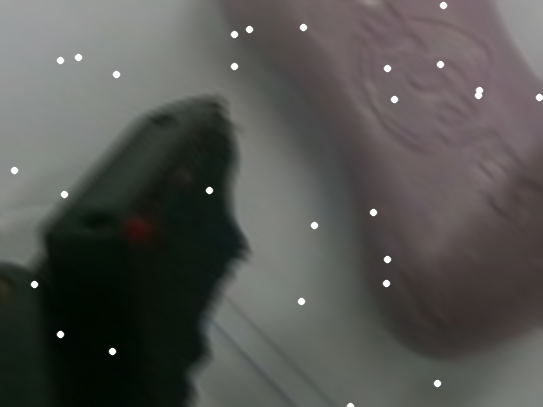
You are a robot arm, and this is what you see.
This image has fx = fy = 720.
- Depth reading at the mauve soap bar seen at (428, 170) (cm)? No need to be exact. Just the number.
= 12
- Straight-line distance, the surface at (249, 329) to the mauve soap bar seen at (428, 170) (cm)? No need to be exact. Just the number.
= 6
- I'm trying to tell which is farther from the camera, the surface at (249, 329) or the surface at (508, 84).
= surface at (249, 329)
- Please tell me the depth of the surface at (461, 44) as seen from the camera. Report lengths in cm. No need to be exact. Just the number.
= 12
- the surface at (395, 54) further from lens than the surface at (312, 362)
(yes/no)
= No.
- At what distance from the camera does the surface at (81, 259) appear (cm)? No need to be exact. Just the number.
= 7
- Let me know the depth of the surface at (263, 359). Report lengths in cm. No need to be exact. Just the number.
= 16
